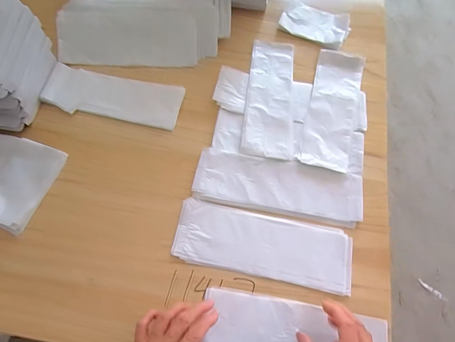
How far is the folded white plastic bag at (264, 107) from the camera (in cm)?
55.2
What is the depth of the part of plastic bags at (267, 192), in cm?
48.7
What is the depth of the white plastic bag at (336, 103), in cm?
54.2
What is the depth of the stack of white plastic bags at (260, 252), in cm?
45.4
